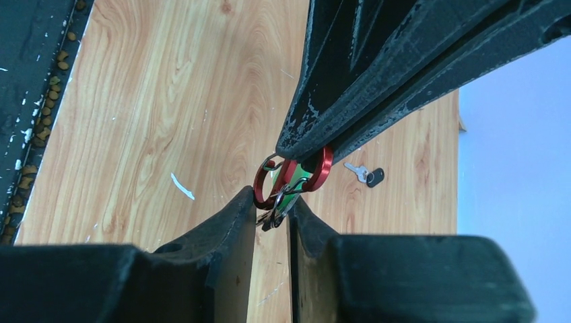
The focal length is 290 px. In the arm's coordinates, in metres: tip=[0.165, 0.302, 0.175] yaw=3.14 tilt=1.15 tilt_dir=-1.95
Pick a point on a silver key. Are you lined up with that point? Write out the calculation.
Silver key: at (359, 171)
Where the gripper would land if lowered vertically: (171, 197)
Offset right in the picture ≈ 0.276 m
Offset up in the picture ≈ 0.038 m
Picture right, in the arm's axes = (cos(yaw), sin(yaw)) = (cos(3.14), sin(3.14)) = (-1.000, 0.002)
Picture up, in the arm's axes = (-sin(yaw), cos(yaw)) = (-0.002, -1.000)
Move = offset right * picture right + offset up * picture up = 0.276 * (-1.000, 0.002) + 0.038 * (-0.002, -1.000) = (-0.276, -0.037) m
Target = tip + move = (0.165, 0.302) + (-0.276, -0.037) = (-0.111, 0.265) m
Distance to move = sqrt((-0.276)^2 + (-0.037)^2) = 0.278 m
Lined up (within 0.02 m)? 0.278 >= 0.02, so no
